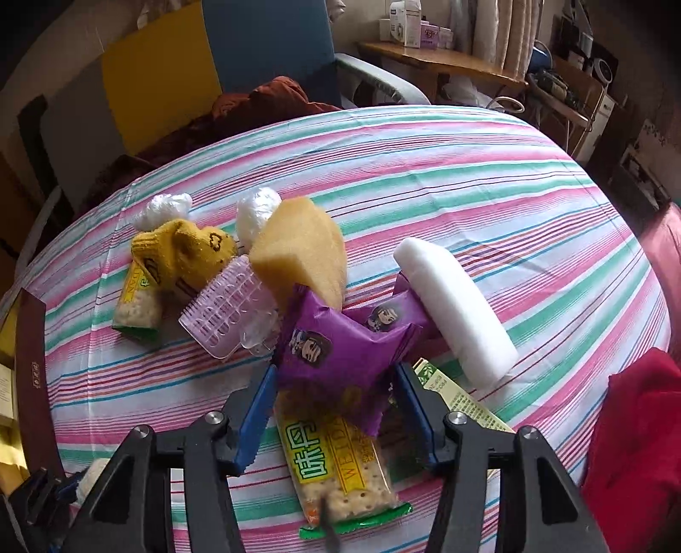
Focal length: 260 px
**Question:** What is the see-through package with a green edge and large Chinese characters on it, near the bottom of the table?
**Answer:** It is a packet of crackers.

**Question:** Check whether the distance from the camera to the flat yellow-green paper box at (464,400) exceeds 0.29 m. Format: JSON
**Answer:** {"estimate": false}

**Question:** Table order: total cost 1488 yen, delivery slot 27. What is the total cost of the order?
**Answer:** 1488 yen

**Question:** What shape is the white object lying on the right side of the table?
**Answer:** A long rounded cylinder

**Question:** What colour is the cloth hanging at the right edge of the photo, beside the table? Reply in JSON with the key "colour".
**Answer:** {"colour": "red"}

**Question:** i need the depth for the point at (456,140)
Give it in metres. Format: JSON
**Answer:** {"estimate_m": 0.287}

